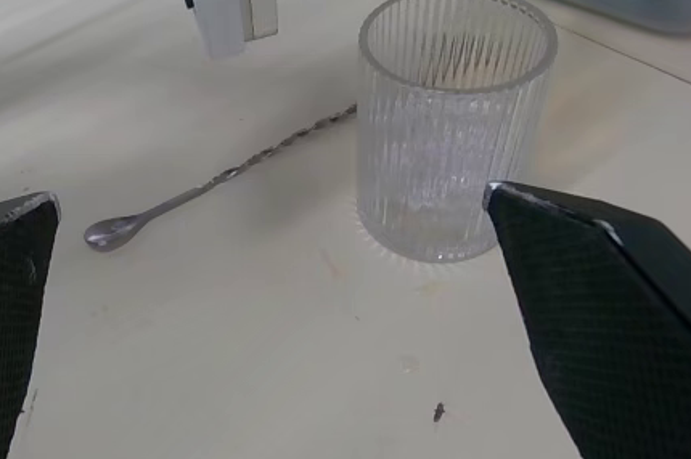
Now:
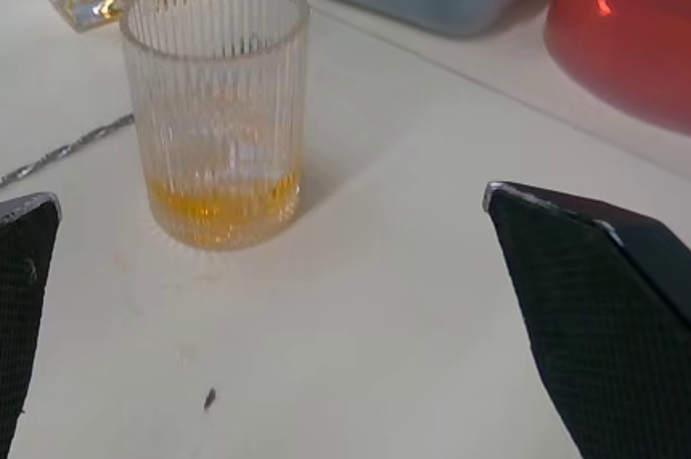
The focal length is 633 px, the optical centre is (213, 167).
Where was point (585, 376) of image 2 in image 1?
on the gripper
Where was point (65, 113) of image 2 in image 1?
[262, 113]
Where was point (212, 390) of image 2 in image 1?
[441, 405]
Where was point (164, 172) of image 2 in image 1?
[385, 186]
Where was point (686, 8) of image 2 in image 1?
out of view
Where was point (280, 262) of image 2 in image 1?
[496, 278]
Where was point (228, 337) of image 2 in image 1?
[451, 352]
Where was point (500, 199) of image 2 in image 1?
on the gripper
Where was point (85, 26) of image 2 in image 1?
hidden
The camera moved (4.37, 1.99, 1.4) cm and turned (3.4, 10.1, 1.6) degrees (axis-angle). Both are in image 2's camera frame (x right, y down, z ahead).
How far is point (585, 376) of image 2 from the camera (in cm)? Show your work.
In image 1: it moves with the camera, so can't triangulate
Estimated depth: about 7.7 cm
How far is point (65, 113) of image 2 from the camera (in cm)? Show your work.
In image 1: (262, 113)
Lens distortion: small
With the camera's turn undone = (262, 113) rotated by (-3.4, -10.1, -1.6) degrees = (149, 151)
Parallax in x = 149 - 65 = 84 px
Pixels from centre = 149 - 213 = -64 px
Depth = (focal length * move right - pixels from centre * move ahead) / parallax = (633 * 4.37 - (-64) * 1.4) / 84 = (2766.21 - (-89.6)) / 84 = 2855.81 / 84 = 34.0 cm
